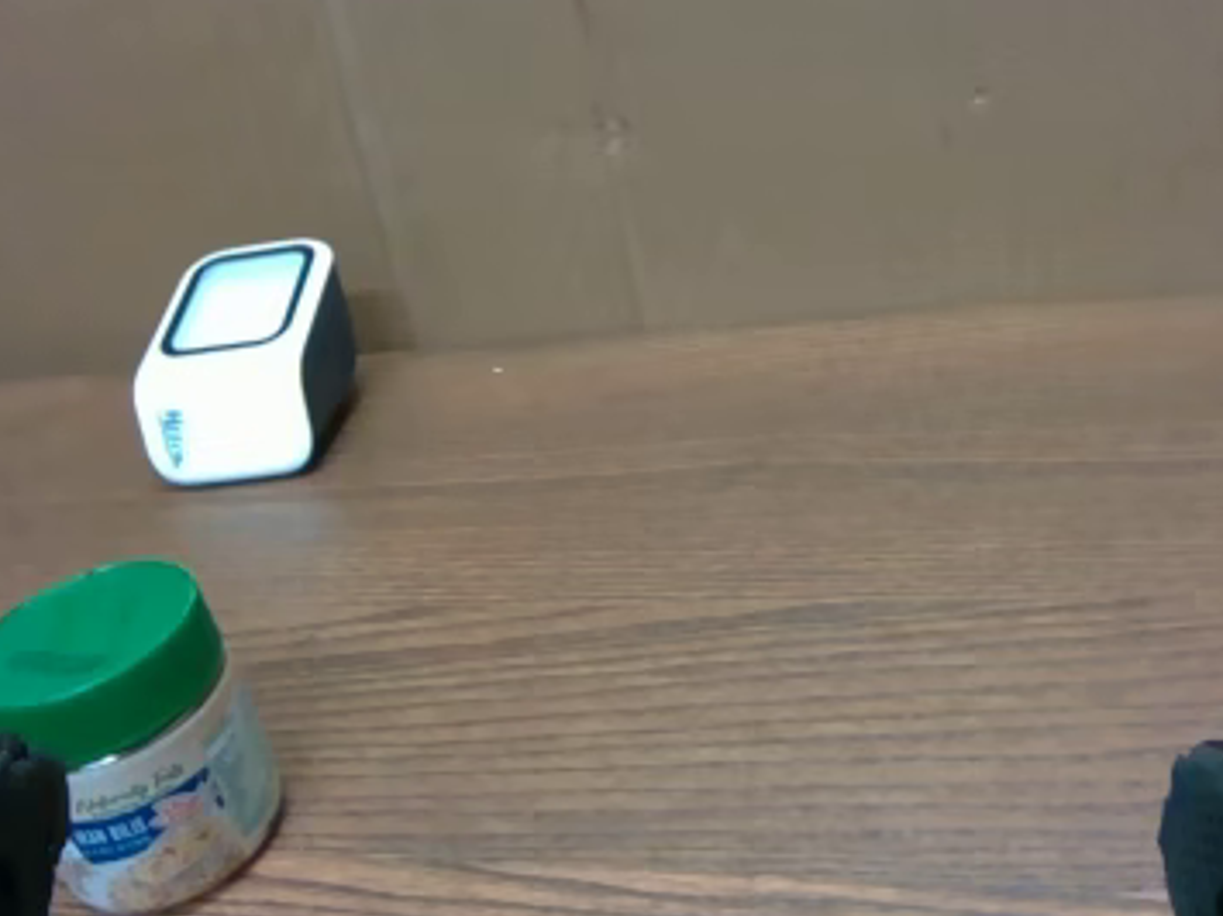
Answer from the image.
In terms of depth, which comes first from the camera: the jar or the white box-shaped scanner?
The closer one is the jar.
